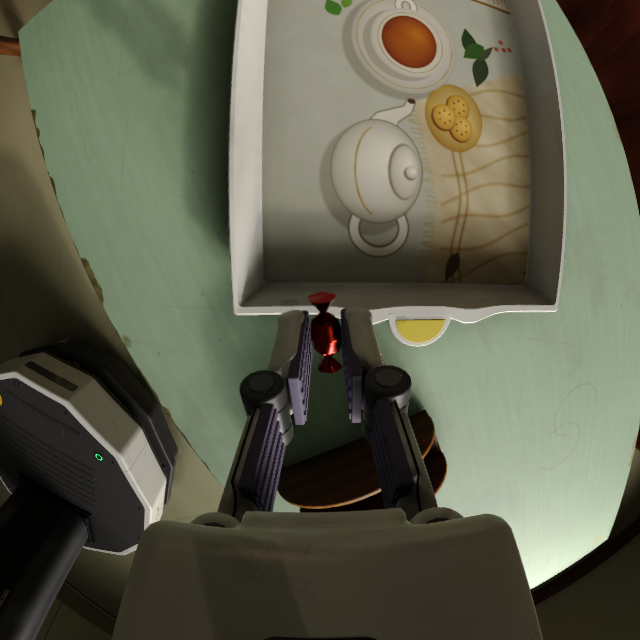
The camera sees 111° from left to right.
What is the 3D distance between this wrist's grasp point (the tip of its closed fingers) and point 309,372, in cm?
1.1

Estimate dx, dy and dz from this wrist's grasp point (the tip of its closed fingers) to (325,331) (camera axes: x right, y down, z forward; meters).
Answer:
(0.000, -0.008, 0.003)

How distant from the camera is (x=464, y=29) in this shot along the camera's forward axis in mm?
170

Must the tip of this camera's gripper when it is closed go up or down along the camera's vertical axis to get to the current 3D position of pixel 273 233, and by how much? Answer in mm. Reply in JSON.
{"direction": "up", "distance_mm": 70}

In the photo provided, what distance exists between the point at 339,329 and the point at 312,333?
0.039 ft

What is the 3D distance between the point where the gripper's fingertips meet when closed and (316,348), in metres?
0.01

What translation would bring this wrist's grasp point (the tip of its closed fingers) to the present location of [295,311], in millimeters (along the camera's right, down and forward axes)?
(-13, -17, 3)

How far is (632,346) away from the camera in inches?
10.16

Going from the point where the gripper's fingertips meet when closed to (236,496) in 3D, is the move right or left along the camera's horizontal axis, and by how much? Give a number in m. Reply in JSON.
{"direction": "left", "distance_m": 0.024}

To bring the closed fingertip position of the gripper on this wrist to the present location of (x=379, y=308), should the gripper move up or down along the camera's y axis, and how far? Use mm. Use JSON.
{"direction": "up", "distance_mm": 20}

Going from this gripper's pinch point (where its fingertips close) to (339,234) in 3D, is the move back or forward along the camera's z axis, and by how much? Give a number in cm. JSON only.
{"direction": "forward", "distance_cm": 7.9}

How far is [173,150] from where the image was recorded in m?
0.20

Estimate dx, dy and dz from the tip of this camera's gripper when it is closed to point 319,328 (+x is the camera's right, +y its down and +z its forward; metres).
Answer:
(-0.003, -0.010, 0.003)

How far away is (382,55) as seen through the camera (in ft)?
0.59

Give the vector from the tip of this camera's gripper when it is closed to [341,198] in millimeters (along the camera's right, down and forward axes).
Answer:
(12, -93, 72)

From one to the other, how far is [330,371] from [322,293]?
0.125 ft

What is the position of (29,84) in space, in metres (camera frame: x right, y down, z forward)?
(-0.263, -0.213, 0.160)

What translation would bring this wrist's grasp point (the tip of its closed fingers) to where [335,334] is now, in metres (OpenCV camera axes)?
(0.004, -0.007, 0.005)

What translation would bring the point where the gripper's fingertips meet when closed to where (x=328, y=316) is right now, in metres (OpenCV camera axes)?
(0.001, -0.015, 0.003)

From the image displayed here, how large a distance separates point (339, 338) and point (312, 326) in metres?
0.01
